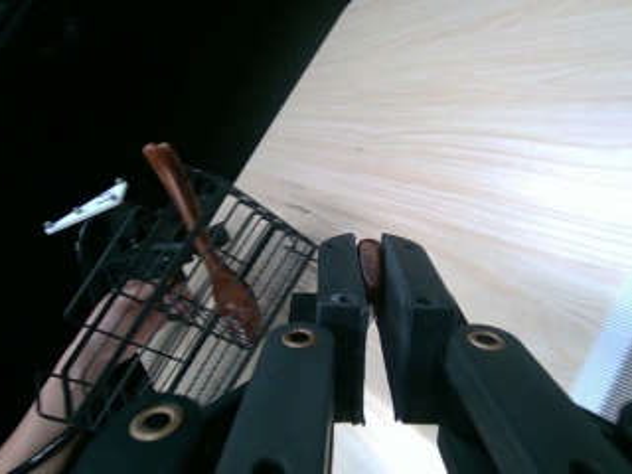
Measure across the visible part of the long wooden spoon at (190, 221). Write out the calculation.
Real size ≈ 17.6 cm
Opposite edges: (148, 144), (253, 334)
Apparent size = √((253 - 148)² + (334 - 144)²) = 217 px
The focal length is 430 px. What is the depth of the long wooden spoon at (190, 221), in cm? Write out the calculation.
Depth = focal length · real size / apparent size = 430 · 17.6 / 217 = 34.9 cm
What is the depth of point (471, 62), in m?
0.39
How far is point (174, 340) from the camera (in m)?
0.52
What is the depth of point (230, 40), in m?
1.10
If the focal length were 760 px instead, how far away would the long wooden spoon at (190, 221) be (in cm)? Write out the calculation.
Depth = focal length · real size / apparent size = 760 · 17.6 / 217 = 61.6 cm
